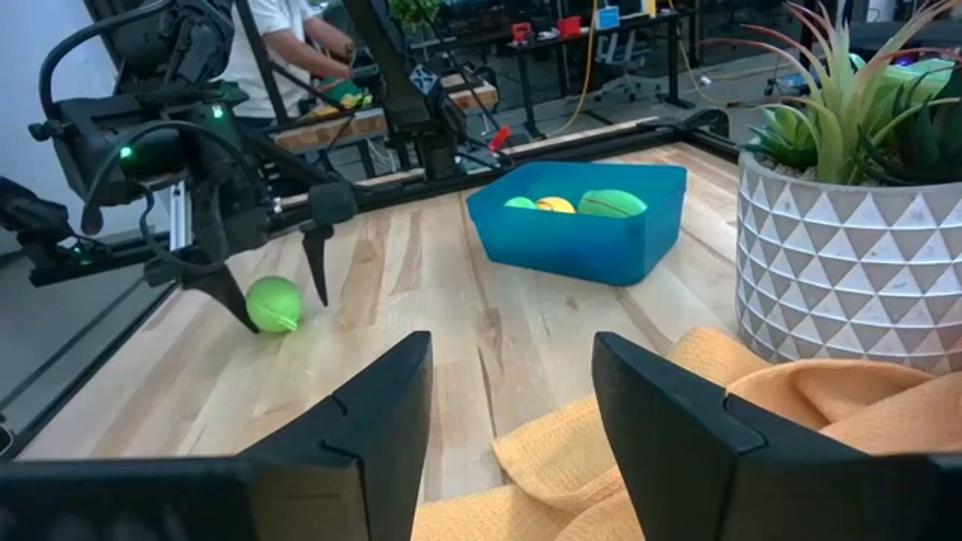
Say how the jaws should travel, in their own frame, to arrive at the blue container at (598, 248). It's 8.9 cm to the right, 7.1 cm down and 29.3 cm forward in the gripper's frame.
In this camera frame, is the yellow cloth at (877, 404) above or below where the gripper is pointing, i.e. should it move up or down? Down, as the camera sees it.
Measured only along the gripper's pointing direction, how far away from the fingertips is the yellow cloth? The yellow cloth: 9.8 cm.
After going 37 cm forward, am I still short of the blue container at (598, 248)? nope
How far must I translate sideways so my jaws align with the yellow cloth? 17.9 cm to the right.
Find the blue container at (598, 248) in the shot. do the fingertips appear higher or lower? The fingertips are lower in the shot.
